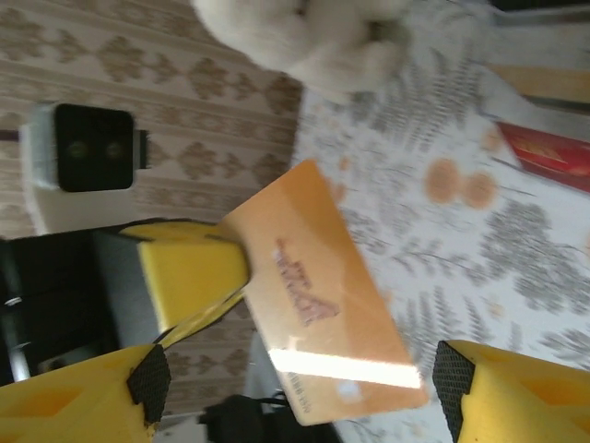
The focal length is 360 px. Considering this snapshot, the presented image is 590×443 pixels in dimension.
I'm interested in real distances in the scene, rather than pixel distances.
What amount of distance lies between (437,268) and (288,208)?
9.02 inches

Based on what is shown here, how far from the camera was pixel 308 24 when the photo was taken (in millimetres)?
343

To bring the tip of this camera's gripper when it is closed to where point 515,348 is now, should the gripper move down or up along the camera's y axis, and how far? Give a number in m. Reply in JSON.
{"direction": "down", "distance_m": 0.051}

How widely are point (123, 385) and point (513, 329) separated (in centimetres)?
25.7

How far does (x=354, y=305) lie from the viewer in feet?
0.382

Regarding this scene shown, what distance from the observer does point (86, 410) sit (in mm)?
60

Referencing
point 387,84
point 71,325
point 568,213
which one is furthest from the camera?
point 387,84

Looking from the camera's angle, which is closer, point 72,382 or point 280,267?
point 72,382

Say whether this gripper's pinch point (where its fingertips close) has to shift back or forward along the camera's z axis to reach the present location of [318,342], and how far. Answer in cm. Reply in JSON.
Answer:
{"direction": "forward", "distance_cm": 3.2}

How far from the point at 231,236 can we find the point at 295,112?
582mm

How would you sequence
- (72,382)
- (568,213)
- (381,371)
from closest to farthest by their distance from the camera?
(72,382) → (381,371) → (568,213)

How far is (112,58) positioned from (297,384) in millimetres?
602

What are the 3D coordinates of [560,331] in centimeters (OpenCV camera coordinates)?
(16.1, 6.8, 21.8)

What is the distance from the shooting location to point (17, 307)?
0.471 ft

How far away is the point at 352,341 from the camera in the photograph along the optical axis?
0.118 metres

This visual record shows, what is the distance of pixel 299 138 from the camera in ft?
2.034

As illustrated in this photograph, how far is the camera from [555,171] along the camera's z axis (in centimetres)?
20.7

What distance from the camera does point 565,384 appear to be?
6.9 cm

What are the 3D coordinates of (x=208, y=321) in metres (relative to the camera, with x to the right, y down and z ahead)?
(-0.043, 0.048, 0.172)

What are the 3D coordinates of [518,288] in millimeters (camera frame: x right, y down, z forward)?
(151, 46, 244)

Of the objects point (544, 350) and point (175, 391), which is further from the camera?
point (175, 391)

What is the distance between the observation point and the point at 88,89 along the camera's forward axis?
21.90 inches

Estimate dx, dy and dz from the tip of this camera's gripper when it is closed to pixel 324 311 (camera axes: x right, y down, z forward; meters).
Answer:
(0.008, -0.005, 0.030)

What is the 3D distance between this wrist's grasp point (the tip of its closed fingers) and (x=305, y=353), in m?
0.038

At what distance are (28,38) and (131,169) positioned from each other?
0.500m

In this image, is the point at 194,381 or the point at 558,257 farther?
the point at 194,381

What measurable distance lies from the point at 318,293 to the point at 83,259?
4.44 inches
